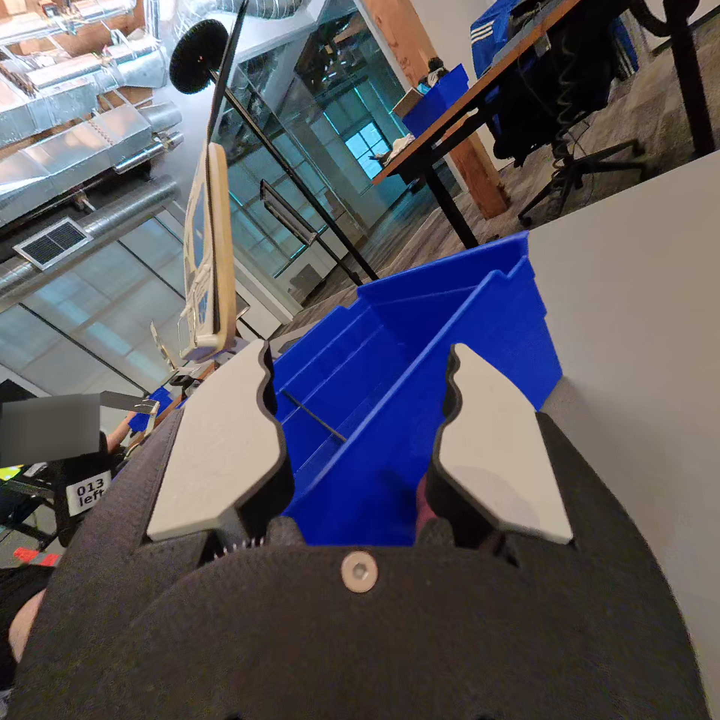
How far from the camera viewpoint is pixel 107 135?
303.1 cm

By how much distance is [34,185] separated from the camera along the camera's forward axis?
8.902 feet

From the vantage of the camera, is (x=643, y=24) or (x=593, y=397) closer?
(x=593, y=397)

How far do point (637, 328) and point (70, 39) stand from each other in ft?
13.822

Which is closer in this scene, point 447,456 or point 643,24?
point 447,456

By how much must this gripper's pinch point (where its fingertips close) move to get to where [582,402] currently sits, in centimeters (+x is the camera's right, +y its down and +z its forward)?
(13.6, 3.3, 4.0)

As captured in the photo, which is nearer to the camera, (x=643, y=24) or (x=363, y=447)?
(x=363, y=447)

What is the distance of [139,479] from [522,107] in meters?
2.114

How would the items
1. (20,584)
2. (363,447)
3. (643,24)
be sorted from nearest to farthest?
(363,447) → (20,584) → (643,24)

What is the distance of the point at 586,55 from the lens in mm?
1352

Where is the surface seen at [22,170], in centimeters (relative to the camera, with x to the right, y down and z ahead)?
(-296.9, -166.7, 265.6)

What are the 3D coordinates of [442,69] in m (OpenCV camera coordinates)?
(0.350, -1.235, 1.286)

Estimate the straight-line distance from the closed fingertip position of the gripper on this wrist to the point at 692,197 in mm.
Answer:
312

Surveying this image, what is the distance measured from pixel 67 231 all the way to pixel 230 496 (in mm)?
5415

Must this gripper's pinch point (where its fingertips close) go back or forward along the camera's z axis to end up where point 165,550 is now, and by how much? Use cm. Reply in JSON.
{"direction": "back", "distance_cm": 8.9}

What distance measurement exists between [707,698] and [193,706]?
0.495ft

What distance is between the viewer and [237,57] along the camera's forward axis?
2.780m

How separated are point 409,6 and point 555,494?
2.978 m

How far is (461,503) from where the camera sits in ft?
0.221

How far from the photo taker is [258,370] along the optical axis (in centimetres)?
10.5

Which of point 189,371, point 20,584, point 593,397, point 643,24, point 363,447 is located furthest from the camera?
point 189,371

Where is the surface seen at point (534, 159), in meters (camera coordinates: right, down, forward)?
(1.684, -1.930, 2.914)

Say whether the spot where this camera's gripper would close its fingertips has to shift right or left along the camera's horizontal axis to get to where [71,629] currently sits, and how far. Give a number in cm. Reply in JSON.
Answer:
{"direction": "left", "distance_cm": 4.5}

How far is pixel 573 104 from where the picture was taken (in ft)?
4.638

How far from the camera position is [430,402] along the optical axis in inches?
5.83

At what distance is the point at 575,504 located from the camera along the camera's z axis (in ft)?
0.213

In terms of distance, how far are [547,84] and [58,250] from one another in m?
5.107
